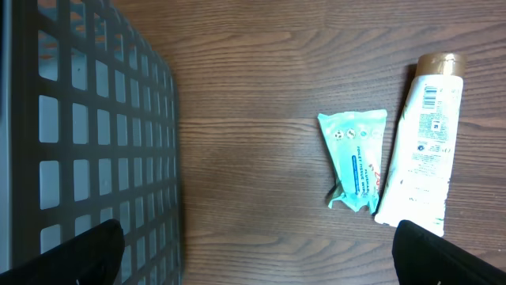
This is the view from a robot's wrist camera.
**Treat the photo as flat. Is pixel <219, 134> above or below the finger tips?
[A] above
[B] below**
[A] above

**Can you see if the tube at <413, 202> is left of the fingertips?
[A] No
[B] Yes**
[A] No

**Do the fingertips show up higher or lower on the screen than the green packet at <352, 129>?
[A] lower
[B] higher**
[A] lower

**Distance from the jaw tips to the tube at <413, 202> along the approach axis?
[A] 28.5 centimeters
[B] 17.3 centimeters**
[B] 17.3 centimeters

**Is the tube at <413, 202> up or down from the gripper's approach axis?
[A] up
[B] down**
[B] down

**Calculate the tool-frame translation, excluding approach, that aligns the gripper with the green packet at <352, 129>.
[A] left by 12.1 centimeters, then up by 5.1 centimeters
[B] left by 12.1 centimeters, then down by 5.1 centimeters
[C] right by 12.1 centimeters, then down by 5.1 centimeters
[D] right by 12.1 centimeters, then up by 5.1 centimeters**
[C] right by 12.1 centimeters, then down by 5.1 centimeters

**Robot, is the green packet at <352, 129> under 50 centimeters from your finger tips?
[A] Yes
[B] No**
[A] Yes

